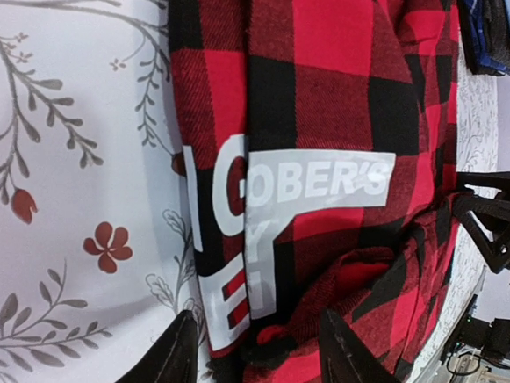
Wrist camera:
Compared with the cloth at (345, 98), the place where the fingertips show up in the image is lower.
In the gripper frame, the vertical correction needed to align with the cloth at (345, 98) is 6.3 centimeters up.
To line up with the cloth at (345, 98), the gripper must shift right.
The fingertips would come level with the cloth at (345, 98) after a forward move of 6.2 centimeters.
